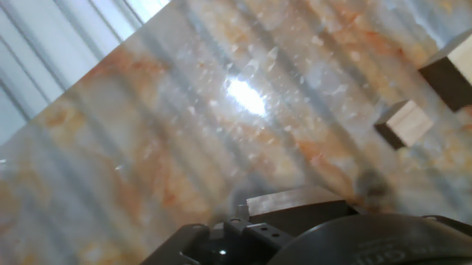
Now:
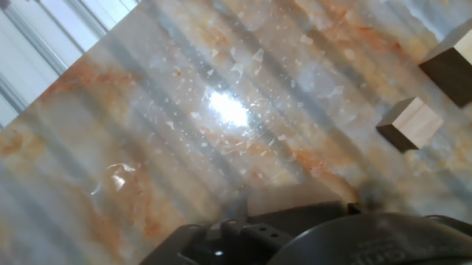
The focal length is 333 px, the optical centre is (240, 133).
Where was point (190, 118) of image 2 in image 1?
[209, 106]
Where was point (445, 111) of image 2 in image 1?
[439, 114]
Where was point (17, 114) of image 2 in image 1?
[62, 92]
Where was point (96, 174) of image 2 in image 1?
[125, 148]
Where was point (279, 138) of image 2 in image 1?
[286, 128]
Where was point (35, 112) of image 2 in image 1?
[77, 92]
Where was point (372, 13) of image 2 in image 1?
[380, 21]
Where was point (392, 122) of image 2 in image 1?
[387, 121]
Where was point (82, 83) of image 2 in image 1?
[118, 69]
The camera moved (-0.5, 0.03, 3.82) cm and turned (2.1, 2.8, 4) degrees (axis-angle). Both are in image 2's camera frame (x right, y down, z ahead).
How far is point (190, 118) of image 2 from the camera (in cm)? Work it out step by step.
Match in image 1: (209, 106)
Lens distortion: small
With the camera's turn undone = (209, 106) rotated by (-2.1, -2.8, -4) degrees = (191, 121)
Shift in y = 121 - 118 = 3 px, too small to triangulate
Depth ≈ 28.0 cm
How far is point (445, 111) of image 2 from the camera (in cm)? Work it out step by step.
Match in image 1: (439, 114)
Lens distortion: small
With the camera's turn undone = (439, 114) rotated by (-2.1, -2.8, -4) degrees = (416, 114)
Shift in x = 416 - 445 = -29 px
Pixels from centre = 416 - 240 = 176 px
Depth = (focal length · move right - pixels from centre · move ahead) / shift = (333 · (-0.5) - 176 · 3.82) / (-29) = (-166.5 - 672.32) / (-29) = -838.82 / (-29) = 28.9 cm
